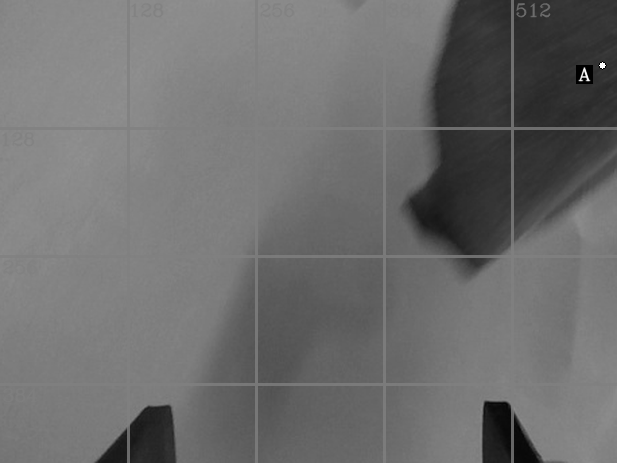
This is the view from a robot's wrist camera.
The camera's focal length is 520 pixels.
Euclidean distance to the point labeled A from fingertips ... 17.3 centimeters
